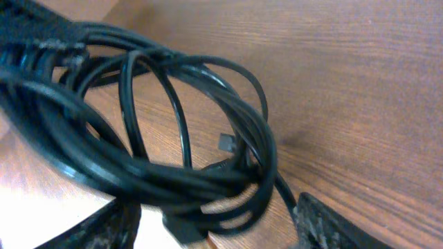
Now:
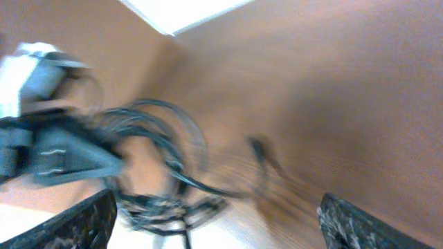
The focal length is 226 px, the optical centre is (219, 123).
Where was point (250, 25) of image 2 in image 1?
out of view
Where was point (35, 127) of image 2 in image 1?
moved
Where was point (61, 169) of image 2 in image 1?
moved
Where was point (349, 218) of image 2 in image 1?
on the gripper
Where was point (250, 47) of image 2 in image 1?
[262, 13]
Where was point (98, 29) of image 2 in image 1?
out of view
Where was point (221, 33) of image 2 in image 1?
out of view
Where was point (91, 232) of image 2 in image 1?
on the gripper
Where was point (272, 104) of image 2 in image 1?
[295, 81]
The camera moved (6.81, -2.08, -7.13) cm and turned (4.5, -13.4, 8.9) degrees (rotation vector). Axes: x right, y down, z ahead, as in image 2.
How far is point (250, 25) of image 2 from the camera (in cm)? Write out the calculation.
In image 1: out of view, so can't triangulate
Estimated depth: about 45.2 cm
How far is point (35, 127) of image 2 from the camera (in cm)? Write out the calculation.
In image 1: it moved, so can't triangulate
Estimated depth: about 19.8 cm
